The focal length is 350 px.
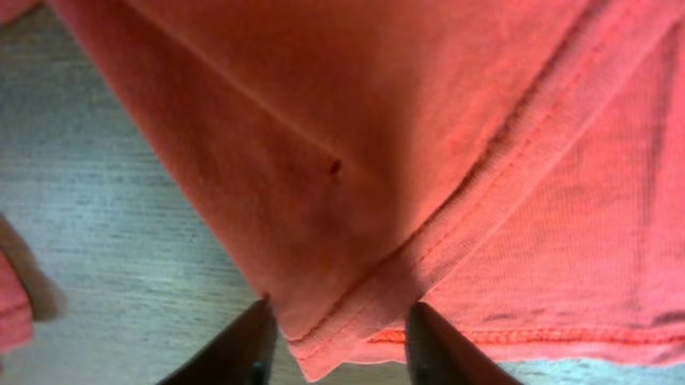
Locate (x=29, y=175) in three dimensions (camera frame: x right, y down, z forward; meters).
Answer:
(-0.091, -0.005, 0.101)

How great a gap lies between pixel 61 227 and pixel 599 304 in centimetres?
15.8

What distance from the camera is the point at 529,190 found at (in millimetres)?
80

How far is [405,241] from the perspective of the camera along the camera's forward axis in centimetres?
8.8

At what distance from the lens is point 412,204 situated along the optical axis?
83mm

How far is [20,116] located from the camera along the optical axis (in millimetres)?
92

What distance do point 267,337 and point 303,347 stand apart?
1.7cm

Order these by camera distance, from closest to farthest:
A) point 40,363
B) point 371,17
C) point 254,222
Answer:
point 371,17 → point 254,222 → point 40,363

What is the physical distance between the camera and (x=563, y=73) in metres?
0.069

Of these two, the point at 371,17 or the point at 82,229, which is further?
the point at 82,229

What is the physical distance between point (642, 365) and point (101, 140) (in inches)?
6.36

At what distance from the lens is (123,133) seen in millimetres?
90

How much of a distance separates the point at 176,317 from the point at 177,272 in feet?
0.066

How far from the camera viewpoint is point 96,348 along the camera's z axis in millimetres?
132

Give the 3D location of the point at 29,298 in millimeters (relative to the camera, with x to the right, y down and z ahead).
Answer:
(-113, 39, 125)

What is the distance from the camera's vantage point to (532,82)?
71mm

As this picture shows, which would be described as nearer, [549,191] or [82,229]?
[549,191]
